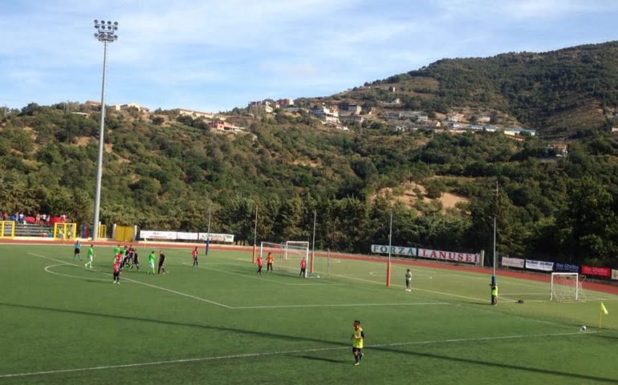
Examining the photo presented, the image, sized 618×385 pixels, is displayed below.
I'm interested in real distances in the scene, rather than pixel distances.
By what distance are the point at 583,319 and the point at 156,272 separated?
26.4 meters

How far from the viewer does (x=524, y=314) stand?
1143 inches

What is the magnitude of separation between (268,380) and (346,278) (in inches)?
1226

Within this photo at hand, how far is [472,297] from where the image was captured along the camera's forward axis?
36.6 metres

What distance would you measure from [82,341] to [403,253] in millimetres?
64721

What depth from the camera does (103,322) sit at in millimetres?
20312

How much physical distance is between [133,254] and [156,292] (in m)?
12.9

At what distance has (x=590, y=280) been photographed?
2168 inches

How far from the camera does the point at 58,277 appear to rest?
108 ft

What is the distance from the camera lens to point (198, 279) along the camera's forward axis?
3722 cm

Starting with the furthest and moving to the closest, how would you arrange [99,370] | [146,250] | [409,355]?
[146,250] → [409,355] → [99,370]

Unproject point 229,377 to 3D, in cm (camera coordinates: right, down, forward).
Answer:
(-193, 447, 1416)

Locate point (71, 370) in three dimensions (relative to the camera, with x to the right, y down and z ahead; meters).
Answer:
(-5.72, 4.27, 14.07)

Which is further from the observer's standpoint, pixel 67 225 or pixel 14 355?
pixel 67 225

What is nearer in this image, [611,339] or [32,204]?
[611,339]

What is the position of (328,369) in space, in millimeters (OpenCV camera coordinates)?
(525, 4722, 15625)

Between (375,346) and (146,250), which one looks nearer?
(375,346)

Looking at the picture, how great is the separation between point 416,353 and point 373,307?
10348 mm

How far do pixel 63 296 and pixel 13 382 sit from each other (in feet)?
45.2

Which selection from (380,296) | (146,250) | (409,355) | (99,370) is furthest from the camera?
(146,250)

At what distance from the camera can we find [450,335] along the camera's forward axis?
2178 cm

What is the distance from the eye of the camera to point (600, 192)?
197 feet

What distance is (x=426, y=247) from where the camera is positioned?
3076 inches
